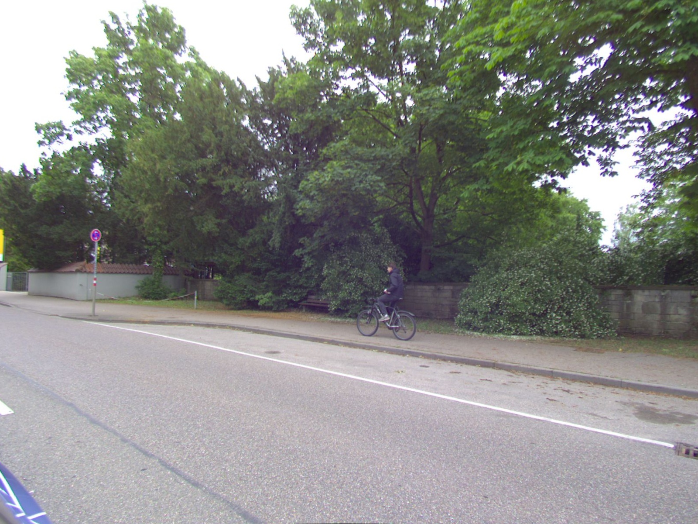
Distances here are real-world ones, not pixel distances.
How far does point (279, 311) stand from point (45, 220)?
15183mm

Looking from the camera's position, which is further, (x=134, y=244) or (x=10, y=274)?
(x=10, y=274)

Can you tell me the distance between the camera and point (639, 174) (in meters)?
14.4

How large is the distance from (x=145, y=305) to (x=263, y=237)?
775 cm

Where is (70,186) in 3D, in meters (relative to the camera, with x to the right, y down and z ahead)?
(-14.43, -3.80, 22.43)

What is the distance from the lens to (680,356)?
864cm

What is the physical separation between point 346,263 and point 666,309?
386 inches

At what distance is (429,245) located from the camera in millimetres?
17154

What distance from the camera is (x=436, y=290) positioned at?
1589cm

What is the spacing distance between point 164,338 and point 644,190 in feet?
50.3

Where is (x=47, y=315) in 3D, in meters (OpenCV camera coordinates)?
(-11.33, 1.96, 16.31)

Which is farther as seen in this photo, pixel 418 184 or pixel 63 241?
pixel 63 241

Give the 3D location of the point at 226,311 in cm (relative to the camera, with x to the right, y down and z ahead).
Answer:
(-530, 208, 1876)

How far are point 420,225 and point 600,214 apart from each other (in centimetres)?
4987

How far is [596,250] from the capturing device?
45.2 ft

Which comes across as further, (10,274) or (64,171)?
(10,274)

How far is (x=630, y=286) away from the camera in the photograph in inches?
474

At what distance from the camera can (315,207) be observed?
43.9 feet

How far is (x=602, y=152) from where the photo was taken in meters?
12.2

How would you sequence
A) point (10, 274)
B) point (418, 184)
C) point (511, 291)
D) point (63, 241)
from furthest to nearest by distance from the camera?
point (10, 274) → point (63, 241) → point (418, 184) → point (511, 291)

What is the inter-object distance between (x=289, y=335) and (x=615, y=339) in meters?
8.20

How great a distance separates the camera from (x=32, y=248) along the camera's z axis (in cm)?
2604

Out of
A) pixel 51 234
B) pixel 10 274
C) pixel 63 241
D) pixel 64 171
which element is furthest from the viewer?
pixel 10 274
